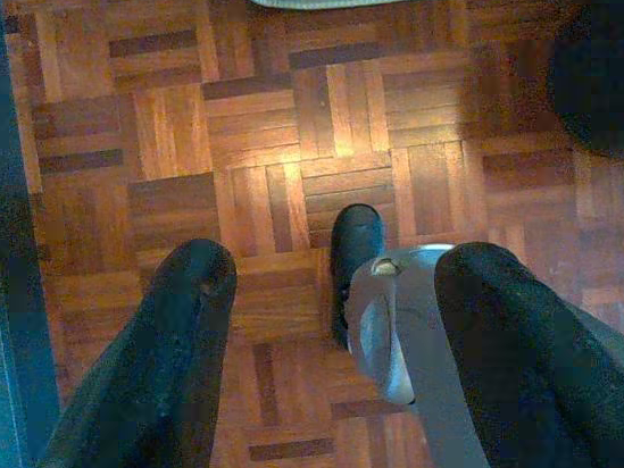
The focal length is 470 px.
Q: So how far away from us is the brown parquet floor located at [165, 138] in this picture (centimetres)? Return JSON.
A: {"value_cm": 64.0}
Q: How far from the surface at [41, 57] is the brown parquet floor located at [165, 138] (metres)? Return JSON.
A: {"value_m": 0.207}
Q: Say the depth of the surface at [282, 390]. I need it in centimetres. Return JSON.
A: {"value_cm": 65.6}
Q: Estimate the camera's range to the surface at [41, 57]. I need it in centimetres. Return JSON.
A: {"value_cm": 63.5}
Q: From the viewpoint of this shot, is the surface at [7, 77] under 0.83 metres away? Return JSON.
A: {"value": true}
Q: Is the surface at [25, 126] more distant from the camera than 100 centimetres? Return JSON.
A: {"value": false}
